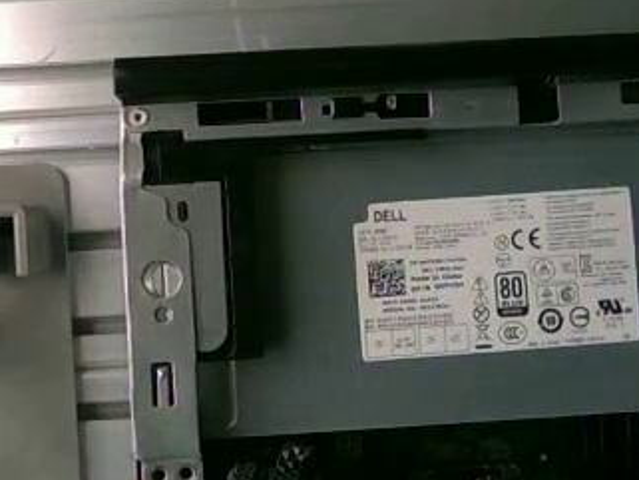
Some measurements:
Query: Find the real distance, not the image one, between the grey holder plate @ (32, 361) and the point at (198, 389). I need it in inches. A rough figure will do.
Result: 7
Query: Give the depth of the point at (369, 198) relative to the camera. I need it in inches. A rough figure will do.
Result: 9
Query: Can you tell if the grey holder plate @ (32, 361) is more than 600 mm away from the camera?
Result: No
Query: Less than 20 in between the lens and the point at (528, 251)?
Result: Yes
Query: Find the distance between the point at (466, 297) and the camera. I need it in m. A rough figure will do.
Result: 0.22
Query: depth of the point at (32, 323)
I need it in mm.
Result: 352
